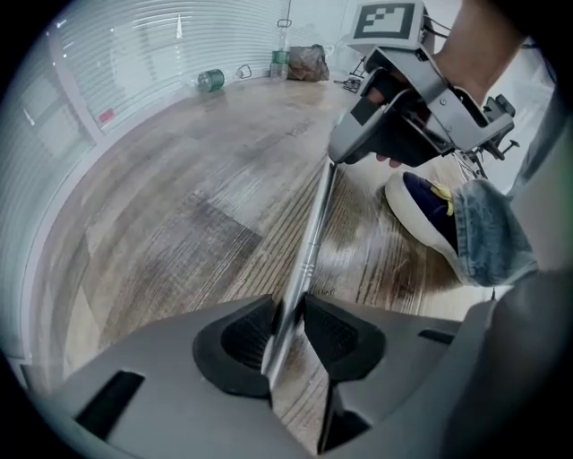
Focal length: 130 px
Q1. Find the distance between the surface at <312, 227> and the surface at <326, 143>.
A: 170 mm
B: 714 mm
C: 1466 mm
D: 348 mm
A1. A

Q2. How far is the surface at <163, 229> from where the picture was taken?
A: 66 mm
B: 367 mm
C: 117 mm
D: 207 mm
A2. C

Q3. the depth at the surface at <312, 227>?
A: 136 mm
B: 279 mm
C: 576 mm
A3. A

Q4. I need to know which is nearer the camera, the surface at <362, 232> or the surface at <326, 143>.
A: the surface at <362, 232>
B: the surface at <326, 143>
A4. A

